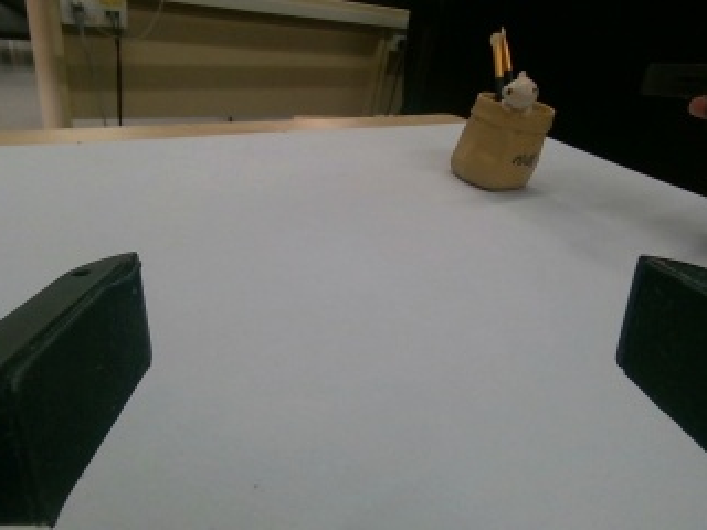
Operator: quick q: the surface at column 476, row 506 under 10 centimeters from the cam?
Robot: nope
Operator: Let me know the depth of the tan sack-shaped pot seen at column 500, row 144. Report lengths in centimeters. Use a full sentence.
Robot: Measured from the camera, the tan sack-shaped pot seen at column 500, row 144 is 44.2 centimeters away.
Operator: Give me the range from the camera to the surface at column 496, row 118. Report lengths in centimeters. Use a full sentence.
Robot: The camera depth at the surface at column 496, row 118 is 43.6 centimeters.
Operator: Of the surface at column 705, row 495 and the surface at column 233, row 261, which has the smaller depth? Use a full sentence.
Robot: Out of the surface at column 705, row 495 and the surface at column 233, row 261, closest to the camera is the surface at column 705, row 495.
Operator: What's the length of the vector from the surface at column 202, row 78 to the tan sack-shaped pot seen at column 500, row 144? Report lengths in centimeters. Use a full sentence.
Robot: The real-world distance between the surface at column 202, row 78 and the tan sack-shaped pot seen at column 500, row 144 is approximately 140.4 centimeters.
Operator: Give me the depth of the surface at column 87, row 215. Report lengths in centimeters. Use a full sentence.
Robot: The depth of the surface at column 87, row 215 is 29.2 centimeters.
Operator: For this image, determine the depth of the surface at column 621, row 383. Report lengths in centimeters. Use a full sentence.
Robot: By my estimate, the surface at column 621, row 383 is 24.9 centimeters from the camera.
